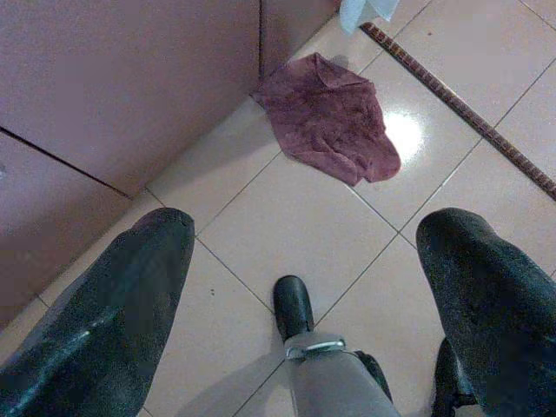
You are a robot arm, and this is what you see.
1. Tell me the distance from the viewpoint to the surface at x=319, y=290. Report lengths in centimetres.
~68.7 centimeters.
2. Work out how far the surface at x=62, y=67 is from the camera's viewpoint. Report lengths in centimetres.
~32.4 centimeters.
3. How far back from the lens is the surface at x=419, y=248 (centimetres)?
~10.2 centimeters.
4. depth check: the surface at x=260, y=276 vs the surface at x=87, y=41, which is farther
The surface at x=260, y=276.
